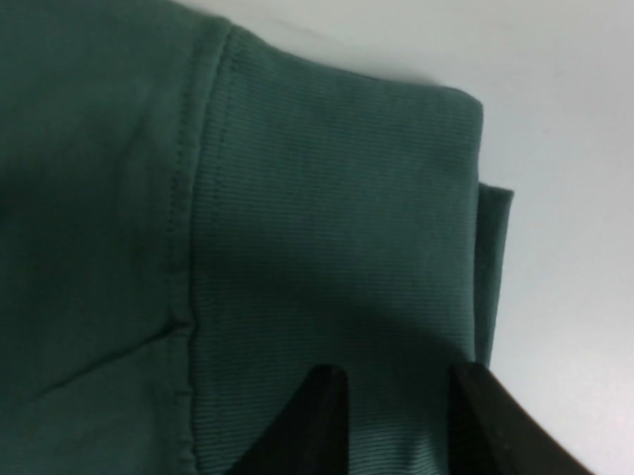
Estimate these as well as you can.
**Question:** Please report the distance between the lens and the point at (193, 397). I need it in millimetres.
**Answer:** Close to 120 millimetres.

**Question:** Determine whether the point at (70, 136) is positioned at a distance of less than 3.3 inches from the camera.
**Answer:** no

